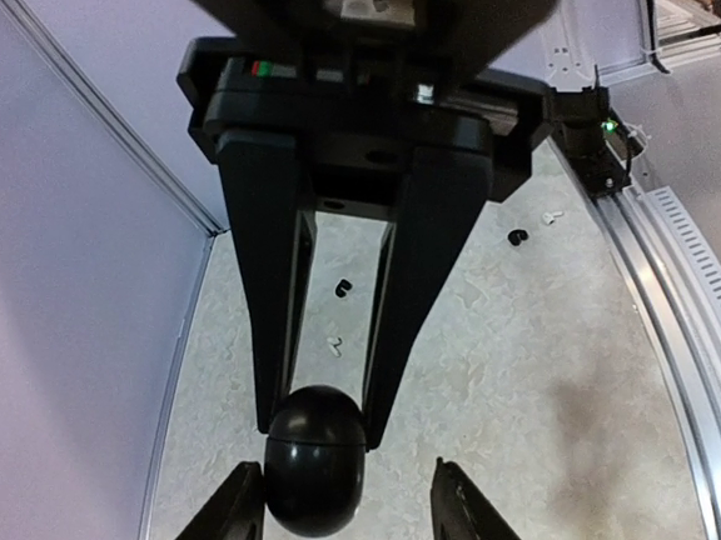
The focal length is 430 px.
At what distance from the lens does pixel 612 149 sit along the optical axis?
0.554m

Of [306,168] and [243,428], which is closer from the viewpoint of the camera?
[306,168]

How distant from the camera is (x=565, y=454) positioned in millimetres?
366

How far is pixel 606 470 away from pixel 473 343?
0.710 feet

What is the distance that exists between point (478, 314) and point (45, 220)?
0.669 metres

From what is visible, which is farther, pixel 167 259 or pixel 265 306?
pixel 167 259

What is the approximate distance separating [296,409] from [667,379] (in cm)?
42.9

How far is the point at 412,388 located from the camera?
0.491m

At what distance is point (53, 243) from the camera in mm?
561

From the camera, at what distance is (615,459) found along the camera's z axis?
13.28 inches

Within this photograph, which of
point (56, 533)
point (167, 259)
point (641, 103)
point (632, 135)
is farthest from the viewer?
point (167, 259)

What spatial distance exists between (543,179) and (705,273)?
27.9 cm

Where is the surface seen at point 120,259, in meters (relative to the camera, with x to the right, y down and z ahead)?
(-0.436, -0.018, 0.692)

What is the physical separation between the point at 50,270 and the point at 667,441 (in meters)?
0.834

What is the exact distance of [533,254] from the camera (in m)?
0.525

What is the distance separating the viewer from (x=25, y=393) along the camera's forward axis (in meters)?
0.446

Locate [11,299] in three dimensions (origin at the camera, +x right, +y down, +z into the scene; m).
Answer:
(-0.498, 0.044, 0.467)

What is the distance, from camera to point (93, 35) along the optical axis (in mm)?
601

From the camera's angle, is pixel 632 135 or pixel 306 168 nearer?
pixel 306 168

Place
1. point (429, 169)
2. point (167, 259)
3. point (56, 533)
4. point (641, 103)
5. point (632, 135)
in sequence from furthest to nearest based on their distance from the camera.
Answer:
point (167, 259), point (641, 103), point (632, 135), point (56, 533), point (429, 169)

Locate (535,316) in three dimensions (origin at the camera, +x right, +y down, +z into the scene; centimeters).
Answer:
(20.6, 5.6, 47.3)

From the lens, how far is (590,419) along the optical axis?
0.375 metres

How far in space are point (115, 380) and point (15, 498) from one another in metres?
0.267
